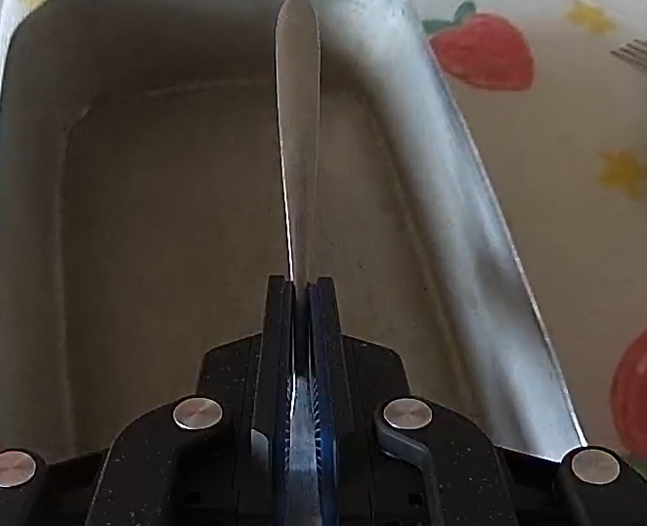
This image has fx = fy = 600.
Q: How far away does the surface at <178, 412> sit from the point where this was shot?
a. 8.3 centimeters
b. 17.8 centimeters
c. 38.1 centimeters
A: a
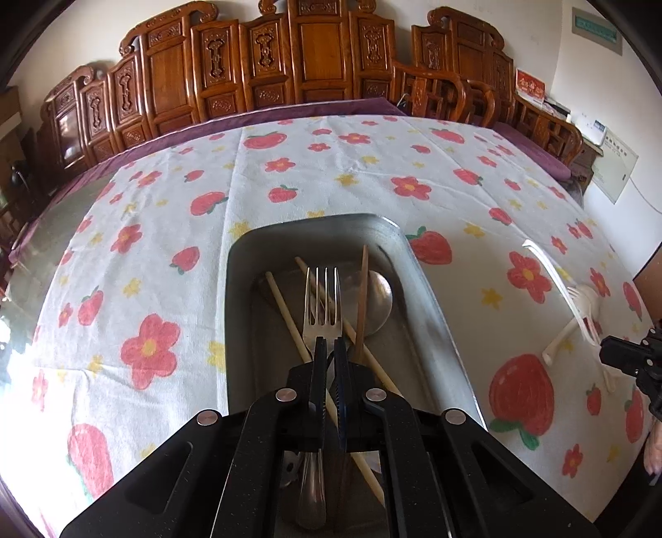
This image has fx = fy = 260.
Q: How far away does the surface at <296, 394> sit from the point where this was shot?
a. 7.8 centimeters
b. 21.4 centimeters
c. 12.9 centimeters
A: a
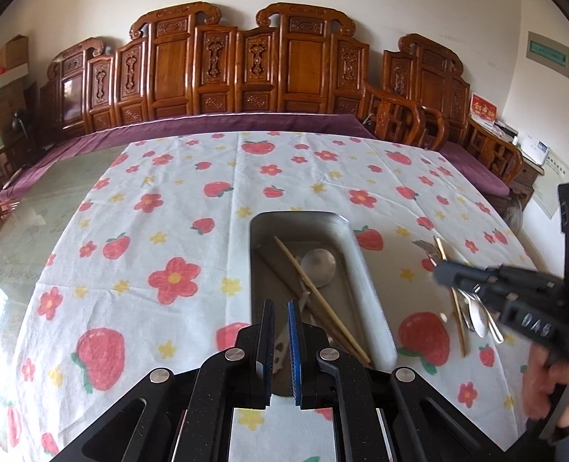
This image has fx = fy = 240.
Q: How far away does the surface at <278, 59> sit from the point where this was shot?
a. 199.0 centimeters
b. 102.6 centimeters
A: b
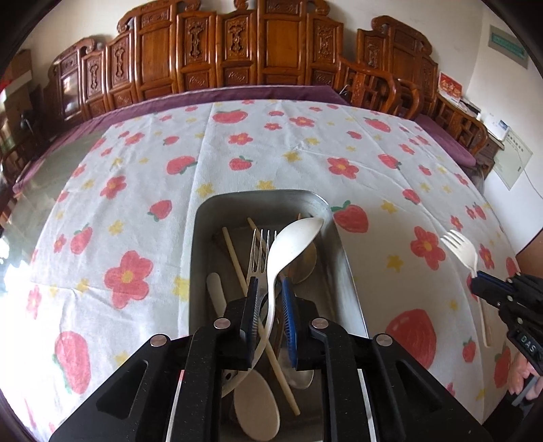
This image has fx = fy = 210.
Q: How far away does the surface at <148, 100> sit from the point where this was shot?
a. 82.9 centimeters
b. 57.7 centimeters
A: a
